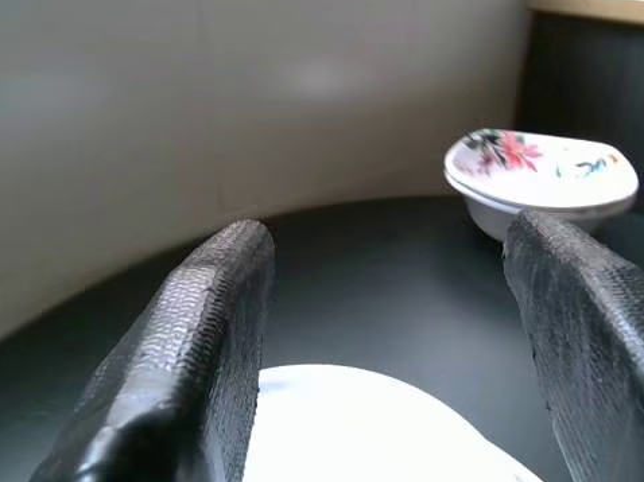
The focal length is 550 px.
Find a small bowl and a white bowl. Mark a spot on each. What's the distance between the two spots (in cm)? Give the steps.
Small bowl: at (543, 175), depth ≈ 43.6 cm
White bowl: at (371, 432), depth ≈ 19.8 cm
Gap across the image ≈ 18.2 cm
Depth gap = 43.6 - 19.8 = 23.8 cm
Total distance = sqrt(gap across the image^2 + depth gap^2) = sqrt(18.2^2 + 23.8^2) = 30.0 cm
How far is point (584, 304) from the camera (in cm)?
7.1
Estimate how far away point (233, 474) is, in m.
0.071
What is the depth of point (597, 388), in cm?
6.8
